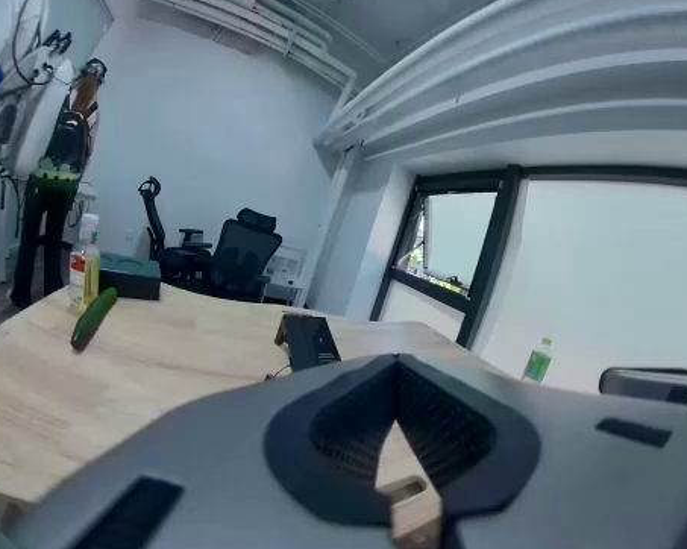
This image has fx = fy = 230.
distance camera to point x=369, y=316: 195.2 centimetres
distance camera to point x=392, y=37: 157.7 centimetres
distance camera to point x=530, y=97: 67.1 centimetres
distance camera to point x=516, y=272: 100.3 centimetres
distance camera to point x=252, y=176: 224.4 centimetres
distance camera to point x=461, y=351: 85.3 centimetres
